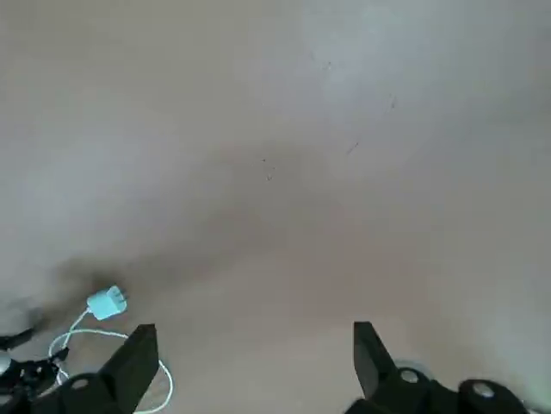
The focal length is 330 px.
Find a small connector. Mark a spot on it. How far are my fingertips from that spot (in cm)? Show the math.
Where the fingertips would meet: at (258, 325), depth ≈ 15.6 cm
Small connector: at (106, 304), depth ≈ 52.8 cm
Ahead = object depth - fingertip depth = 52.8 - 15.6 = 37.2 cm
Right of the fingertips ≈ -26.3 cm
Down from the fingertips ≈ 9.8 cm
Total distance = √(ahead² + right² + down²) = √(37.2² + (-26.3)² + 9.8²) = 46.6 cm
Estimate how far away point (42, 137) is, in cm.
48.2
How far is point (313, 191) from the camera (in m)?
0.485
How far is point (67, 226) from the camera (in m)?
0.522
